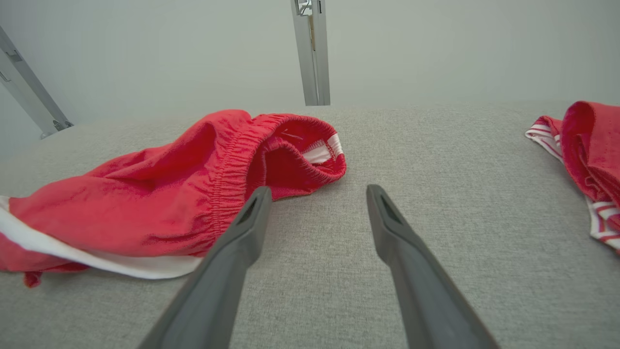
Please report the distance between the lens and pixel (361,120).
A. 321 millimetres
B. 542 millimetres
A. 321 millimetres
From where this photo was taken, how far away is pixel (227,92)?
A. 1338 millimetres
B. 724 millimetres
B. 724 millimetres
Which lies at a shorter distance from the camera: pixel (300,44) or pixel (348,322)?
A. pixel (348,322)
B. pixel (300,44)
A. pixel (348,322)
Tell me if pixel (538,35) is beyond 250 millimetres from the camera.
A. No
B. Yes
B. Yes
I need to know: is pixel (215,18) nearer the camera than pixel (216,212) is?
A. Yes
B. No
B. No
